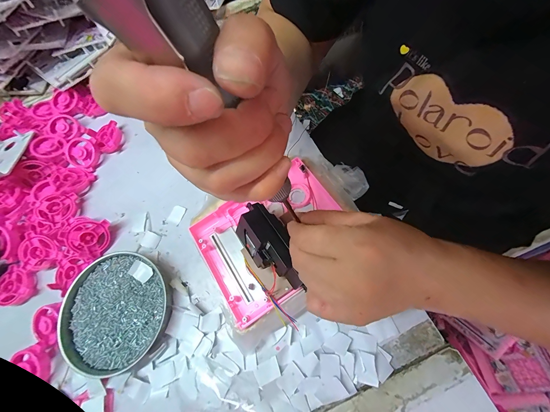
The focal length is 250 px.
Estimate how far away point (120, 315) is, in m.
0.295
